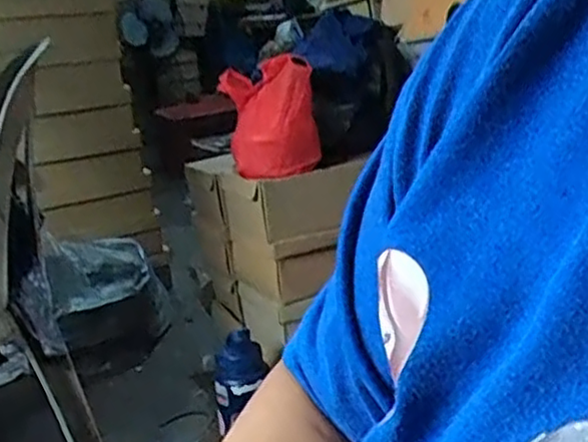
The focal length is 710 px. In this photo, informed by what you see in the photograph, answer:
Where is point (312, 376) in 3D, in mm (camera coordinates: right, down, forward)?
(9, 74, 335)

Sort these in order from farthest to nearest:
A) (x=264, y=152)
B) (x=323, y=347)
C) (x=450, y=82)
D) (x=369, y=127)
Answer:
(x=369, y=127) → (x=264, y=152) → (x=323, y=347) → (x=450, y=82)

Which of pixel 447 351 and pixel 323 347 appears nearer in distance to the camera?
pixel 447 351

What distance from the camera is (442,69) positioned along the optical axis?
0.783 ft

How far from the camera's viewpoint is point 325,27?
1.259 m

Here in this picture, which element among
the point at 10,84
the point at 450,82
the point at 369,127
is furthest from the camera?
the point at 369,127

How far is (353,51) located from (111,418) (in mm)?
910

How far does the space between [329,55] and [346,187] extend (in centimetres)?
22.5

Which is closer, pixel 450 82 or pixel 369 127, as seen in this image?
pixel 450 82

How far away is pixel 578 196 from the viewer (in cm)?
18.4

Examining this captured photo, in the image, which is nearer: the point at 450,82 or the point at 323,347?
the point at 450,82

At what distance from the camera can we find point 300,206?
114.7 cm

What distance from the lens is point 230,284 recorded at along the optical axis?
1302 millimetres

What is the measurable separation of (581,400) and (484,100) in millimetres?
89

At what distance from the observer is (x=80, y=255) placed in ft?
5.520

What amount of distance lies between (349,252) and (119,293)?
1450 millimetres

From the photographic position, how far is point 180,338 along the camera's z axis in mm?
1711

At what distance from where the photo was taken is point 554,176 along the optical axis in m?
0.192

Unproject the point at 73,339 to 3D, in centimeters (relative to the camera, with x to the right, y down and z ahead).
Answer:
(-48.5, 26.0, 156.1)

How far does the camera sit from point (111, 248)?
174.6 cm

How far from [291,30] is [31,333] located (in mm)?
1842

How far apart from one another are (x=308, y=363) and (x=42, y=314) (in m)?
0.820

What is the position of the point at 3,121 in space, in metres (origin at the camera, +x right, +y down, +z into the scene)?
(-0.374, -0.128, 0.912)
